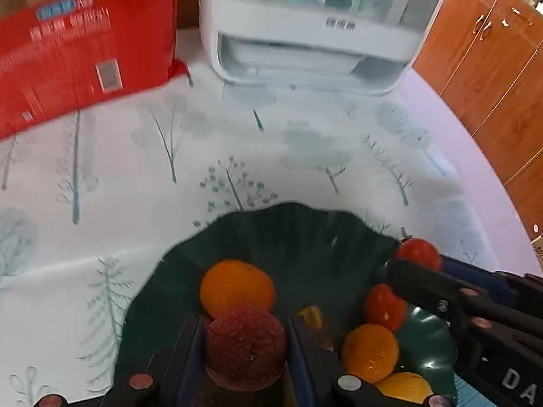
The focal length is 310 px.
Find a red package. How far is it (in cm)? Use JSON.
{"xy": [43, 75], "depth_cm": 21.3}
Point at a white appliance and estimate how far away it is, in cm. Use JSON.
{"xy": [321, 11], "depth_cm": 21.4}
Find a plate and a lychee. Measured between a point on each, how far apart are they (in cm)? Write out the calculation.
Plate: at (291, 229), depth ≈ 21.8 cm
Lychee: at (245, 346), depth ≈ 9.6 cm
Difference in the image plane ≈ 5.8 cm
Depth difference = 21.8 - 9.6 = 12.2 cm
Distance = √(difference in the image plane² + depth difference²) = √(5.8² + 12.2²) = 13.5 cm
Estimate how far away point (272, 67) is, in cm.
30.6
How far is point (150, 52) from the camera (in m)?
0.252
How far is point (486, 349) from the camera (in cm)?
6.1
